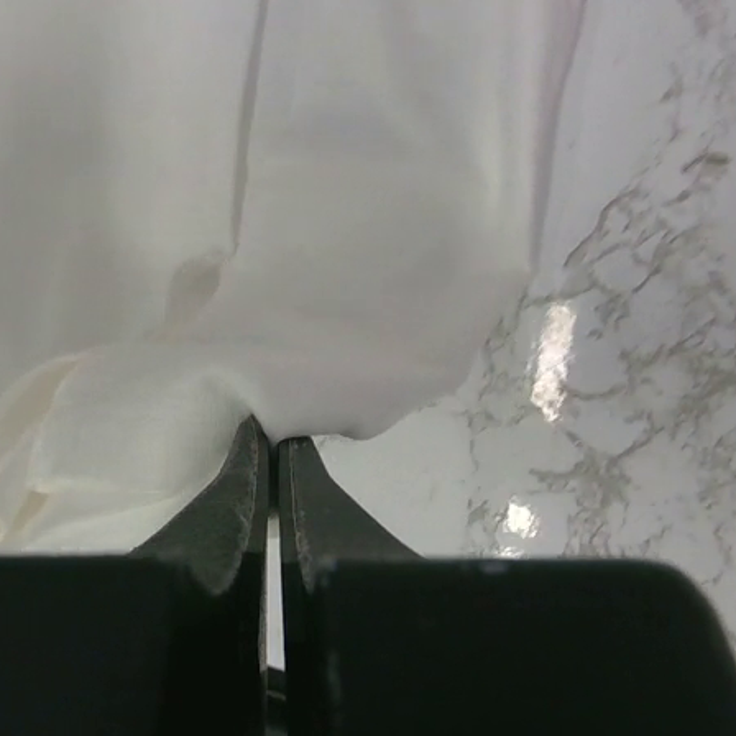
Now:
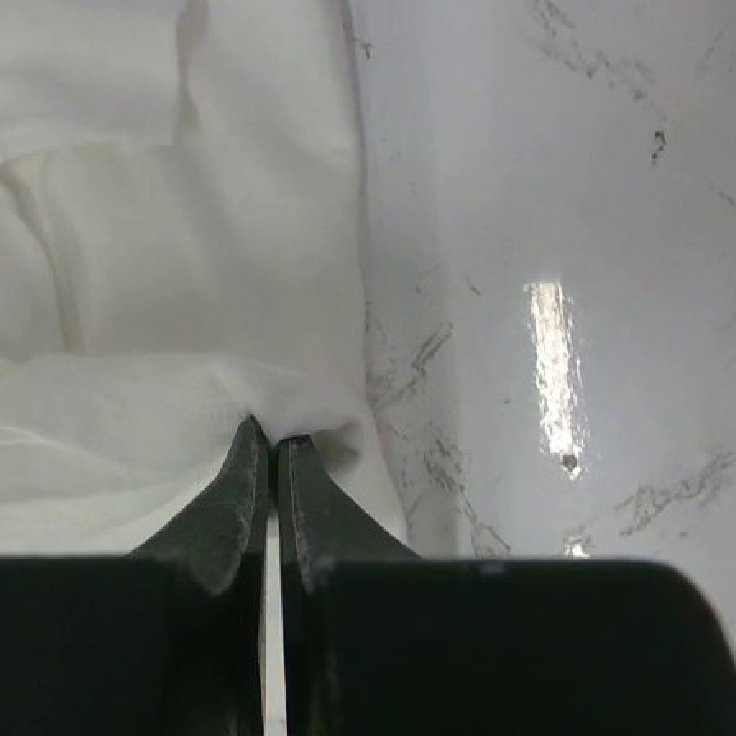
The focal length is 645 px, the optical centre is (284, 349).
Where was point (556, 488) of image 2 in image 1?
out of view
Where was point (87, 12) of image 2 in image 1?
out of view
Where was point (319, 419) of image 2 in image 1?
moved
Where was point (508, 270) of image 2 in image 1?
out of view
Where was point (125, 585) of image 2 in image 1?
on the gripper
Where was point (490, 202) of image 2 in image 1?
out of view
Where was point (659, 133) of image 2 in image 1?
out of view
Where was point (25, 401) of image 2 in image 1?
out of view
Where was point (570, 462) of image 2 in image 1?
out of view
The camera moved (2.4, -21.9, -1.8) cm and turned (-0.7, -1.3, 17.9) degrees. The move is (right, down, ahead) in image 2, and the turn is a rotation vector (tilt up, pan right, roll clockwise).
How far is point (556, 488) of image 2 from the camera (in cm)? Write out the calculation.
In image 1: out of view, so can't triangulate
Estimated depth ≈ 20.5 cm
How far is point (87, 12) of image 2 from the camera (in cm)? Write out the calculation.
In image 1: out of view, so can't triangulate
Estimated depth ≈ 19.3 cm
